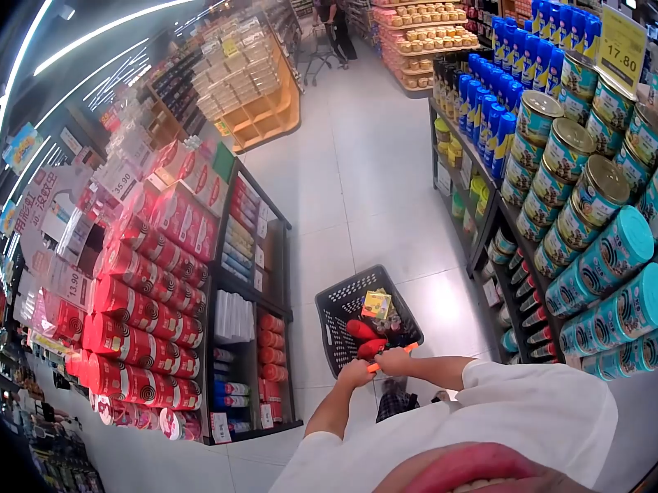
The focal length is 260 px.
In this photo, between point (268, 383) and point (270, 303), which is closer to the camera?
point (268, 383)

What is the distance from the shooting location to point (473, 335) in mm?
1284

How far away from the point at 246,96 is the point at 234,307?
234.8 cm

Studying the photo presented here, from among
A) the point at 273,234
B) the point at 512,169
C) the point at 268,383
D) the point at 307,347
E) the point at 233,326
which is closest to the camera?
the point at 512,169

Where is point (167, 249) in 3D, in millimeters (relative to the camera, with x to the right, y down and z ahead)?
(-632, 22, 853)

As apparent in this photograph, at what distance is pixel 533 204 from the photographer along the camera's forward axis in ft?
1.879

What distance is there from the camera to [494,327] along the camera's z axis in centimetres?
115.2

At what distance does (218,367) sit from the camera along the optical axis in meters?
1.122

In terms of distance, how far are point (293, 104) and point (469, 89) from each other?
2614 mm

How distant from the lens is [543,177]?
478 mm

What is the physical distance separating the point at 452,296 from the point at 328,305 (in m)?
0.788

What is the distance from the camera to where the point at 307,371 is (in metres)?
1.561

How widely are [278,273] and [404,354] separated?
1.293m

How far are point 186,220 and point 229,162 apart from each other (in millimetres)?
543

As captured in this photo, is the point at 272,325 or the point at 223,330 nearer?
the point at 223,330

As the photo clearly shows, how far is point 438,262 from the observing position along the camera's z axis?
158.5 cm

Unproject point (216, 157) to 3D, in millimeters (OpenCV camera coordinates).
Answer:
(-646, -493, 1282)

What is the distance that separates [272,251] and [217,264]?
685mm

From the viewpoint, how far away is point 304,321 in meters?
1.683

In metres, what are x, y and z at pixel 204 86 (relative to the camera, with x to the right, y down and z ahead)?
(-1.488, -1.817, 2.264)

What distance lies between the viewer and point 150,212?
0.945 m

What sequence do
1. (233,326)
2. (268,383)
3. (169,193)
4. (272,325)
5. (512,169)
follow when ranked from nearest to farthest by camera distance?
(512,169)
(169,193)
(233,326)
(268,383)
(272,325)
